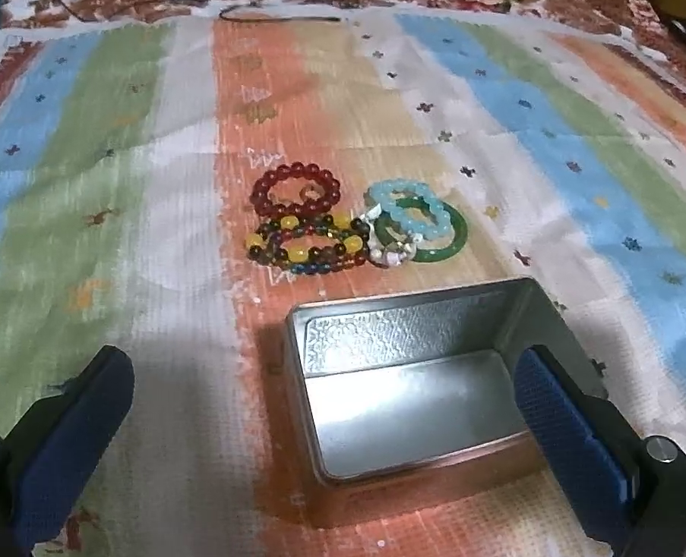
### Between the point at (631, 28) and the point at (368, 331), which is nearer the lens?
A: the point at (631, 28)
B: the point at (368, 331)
B: the point at (368, 331)

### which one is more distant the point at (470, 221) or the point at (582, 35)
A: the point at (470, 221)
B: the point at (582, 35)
B: the point at (582, 35)

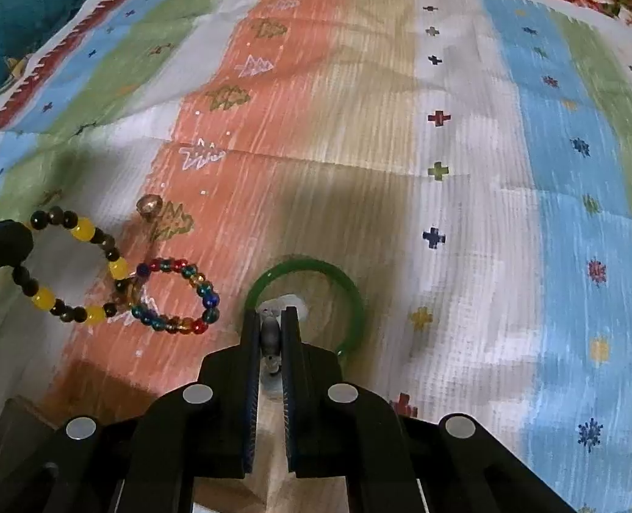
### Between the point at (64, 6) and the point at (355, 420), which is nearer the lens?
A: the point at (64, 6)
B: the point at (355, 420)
B: the point at (355, 420)

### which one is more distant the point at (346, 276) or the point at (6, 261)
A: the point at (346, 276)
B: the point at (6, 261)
A: the point at (346, 276)

